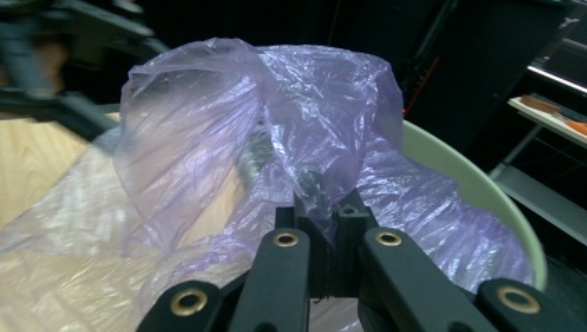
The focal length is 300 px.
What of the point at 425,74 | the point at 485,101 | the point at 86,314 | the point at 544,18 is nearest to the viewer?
the point at 86,314

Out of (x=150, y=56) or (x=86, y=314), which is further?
(x=86, y=314)

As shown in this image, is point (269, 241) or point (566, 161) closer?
point (269, 241)

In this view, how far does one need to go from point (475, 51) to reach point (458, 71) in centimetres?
12.2

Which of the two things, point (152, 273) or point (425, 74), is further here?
point (425, 74)

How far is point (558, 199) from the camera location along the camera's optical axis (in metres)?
1.573

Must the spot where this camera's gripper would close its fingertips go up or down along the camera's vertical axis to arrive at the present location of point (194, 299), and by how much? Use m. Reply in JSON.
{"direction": "down", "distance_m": 0.019}

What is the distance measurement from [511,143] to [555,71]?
1.278 feet

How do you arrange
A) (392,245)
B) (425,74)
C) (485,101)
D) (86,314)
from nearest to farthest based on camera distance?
(392,245), (86,314), (485,101), (425,74)

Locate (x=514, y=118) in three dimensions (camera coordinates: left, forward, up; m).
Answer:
(-1.163, 1.568, 0.251)

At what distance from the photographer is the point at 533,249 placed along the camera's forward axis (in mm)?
195

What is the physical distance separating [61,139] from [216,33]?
103.5 centimetres

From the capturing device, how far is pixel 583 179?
1.556m

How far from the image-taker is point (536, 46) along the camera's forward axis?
1275mm

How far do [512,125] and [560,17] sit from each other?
555mm

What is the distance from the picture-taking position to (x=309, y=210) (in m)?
0.087

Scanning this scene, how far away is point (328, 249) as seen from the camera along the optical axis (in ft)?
0.272

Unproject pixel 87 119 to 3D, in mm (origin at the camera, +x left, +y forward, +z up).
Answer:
(107, 157, 24)

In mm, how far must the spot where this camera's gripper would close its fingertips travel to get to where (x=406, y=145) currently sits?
218

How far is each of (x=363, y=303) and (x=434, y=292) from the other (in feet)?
0.090

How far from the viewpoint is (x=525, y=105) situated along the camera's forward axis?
124.4cm

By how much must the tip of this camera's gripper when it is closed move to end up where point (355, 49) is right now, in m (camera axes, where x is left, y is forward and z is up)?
(-0.316, 1.454, 0.617)

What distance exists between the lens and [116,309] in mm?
266

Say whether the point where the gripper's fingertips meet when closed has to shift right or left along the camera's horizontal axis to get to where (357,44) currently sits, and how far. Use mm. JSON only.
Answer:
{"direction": "right", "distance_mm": 328}

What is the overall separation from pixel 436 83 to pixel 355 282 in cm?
198.7

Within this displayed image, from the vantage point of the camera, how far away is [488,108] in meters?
1.443

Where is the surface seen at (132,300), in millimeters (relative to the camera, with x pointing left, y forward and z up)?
(148, 275, -124)
